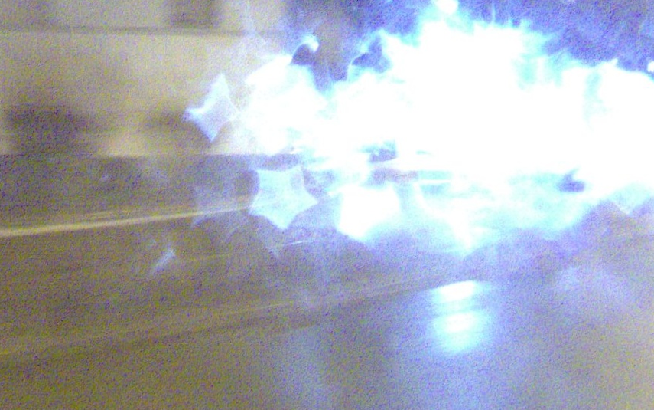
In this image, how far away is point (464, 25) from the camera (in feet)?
157

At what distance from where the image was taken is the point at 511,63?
52627mm

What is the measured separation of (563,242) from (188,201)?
6.67 m

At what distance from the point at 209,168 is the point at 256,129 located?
338 inches

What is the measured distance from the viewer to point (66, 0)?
70.6 feet

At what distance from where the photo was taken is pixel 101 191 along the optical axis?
12551 mm

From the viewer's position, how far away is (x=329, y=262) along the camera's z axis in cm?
863

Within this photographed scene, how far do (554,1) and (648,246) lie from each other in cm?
1964

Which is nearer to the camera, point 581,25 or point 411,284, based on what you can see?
point 411,284

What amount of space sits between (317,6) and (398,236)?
34.8 m

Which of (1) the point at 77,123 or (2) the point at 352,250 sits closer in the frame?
(2) the point at 352,250

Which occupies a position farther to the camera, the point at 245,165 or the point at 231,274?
the point at 245,165

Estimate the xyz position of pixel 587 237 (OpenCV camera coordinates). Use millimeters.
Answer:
(3765, 421, 11727)

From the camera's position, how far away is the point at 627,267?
9093mm

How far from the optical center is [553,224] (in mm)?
12466

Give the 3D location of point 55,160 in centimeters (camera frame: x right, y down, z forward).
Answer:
(-437, -67, 1165)

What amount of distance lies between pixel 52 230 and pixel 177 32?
12.5 metres

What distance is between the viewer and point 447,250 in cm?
972

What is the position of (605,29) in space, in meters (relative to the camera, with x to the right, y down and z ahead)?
(10.23, -6.34, 29.23)

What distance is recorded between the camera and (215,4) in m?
22.9

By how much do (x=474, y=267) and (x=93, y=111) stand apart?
8.52 m

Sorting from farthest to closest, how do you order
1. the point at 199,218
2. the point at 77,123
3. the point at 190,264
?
the point at 77,123 > the point at 199,218 > the point at 190,264

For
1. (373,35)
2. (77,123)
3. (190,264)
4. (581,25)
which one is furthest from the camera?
(373,35)
